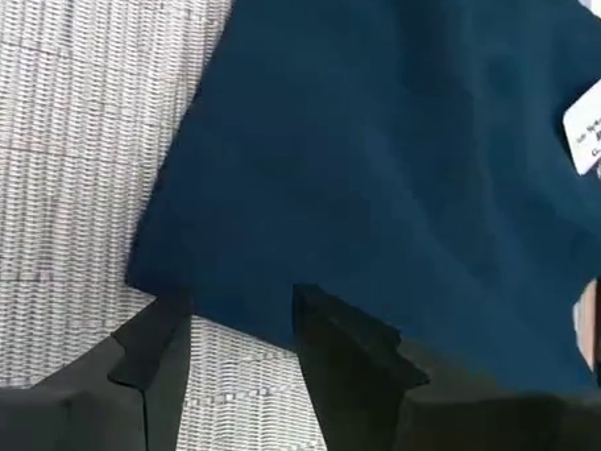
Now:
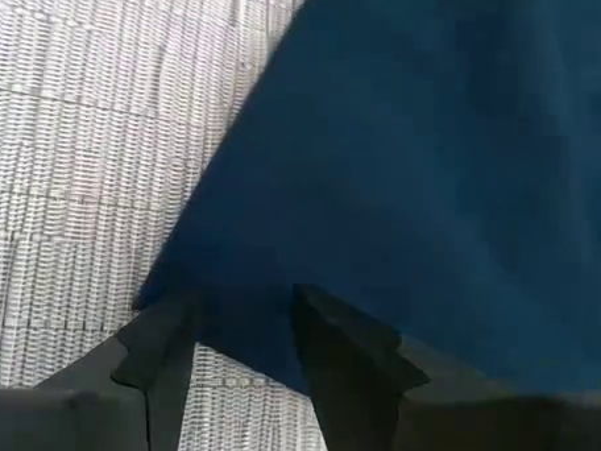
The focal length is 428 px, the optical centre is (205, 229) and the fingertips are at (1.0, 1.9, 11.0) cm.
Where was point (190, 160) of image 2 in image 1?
[108, 104]
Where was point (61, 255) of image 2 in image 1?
out of view
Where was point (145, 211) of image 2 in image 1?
[61, 157]
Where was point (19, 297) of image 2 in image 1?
out of view
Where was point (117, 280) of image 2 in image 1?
[33, 228]
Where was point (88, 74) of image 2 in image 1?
out of view
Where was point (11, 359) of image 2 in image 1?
out of view
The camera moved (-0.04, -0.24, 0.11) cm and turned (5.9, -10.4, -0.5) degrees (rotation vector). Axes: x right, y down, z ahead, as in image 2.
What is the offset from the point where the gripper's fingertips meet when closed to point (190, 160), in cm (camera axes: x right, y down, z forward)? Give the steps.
Same point in image 1: (108, 104)
Lens distortion: small
Corrected for the turn = (108, 104) rotated by (-5.9, 10.4, 0.5) degrees = (190, 153)
Shift in y = 153 - 160 = -7 px, too small to triangulate
Depth ≈ 12.3 cm
Right of the camera = (x - centre x) · depth / focal length = (190 - 205) · 12.3 / 428 = -0.4 cm
Down from the camera = (y - centre y) · depth / focal length = (160 - 229) · 12.3 / 428 = -2.0 cm
Offset = (right, down, depth) - fingertips = (-0.4, -2.0, 12.3) - (1.0, 1.9, 11.0) = (-1.4, -3.9, 1.3) cm
If I closed now, would that point be between the fingertips? no
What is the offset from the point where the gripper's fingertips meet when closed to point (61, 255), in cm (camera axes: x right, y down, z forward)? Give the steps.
Same point in image 1: out of view, so can't triangulate
Depth ≈ 10.8 cm
Right of the camera = (x - centre x) · depth / focal length = (61 - 205) · 10.8 / 428 = -3.6 cm
Down from the camera = (y - centre y) · depth / focal length = (255 - 229) · 10.8 / 428 = 0.7 cm
Offset = (right, down, depth) - fingertips = (-3.6, 0.7, 10.8) - (1.0, 1.9, 11.0) = (-4.6, -1.2, -0.2) cm
If I closed now, would that point be between the fingertips? maybe
